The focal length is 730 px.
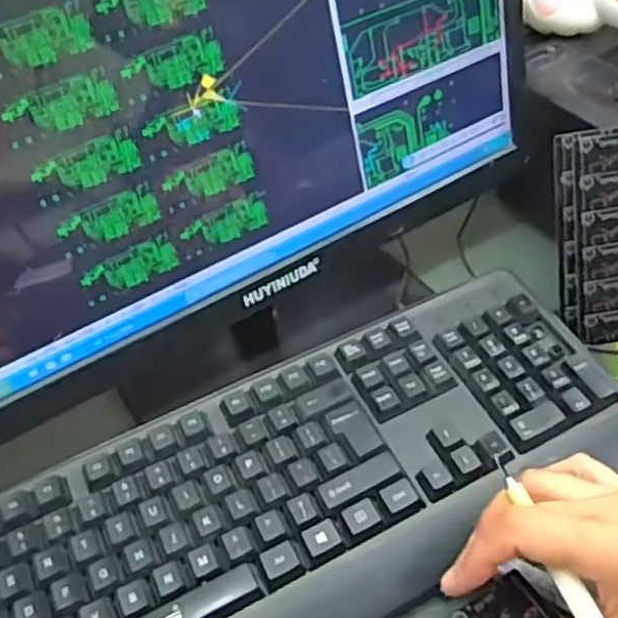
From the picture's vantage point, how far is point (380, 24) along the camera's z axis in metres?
0.433

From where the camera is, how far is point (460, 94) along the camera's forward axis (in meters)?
0.489

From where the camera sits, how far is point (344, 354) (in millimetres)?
470

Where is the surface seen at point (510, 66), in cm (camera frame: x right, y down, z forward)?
(14.3, -17.1, 50.1)

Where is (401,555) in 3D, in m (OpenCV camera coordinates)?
(0.050, 0.130, 0.392)

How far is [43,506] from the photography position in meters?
0.415

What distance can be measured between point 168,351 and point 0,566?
0.553ft

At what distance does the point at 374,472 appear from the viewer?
415 mm

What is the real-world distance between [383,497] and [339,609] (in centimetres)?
6.1

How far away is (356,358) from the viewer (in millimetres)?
467

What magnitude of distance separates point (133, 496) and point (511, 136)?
0.354 meters

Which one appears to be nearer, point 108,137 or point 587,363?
point 108,137

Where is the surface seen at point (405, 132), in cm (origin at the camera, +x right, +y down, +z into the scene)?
(6.5, -11.7, 47.8)

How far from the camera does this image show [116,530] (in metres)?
0.404

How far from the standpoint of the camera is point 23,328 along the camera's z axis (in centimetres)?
59.4

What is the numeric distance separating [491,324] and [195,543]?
22.6 cm

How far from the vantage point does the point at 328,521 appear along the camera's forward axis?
0.399 metres

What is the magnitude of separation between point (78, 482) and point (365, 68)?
0.967ft

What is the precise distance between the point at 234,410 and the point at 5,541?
0.456 ft
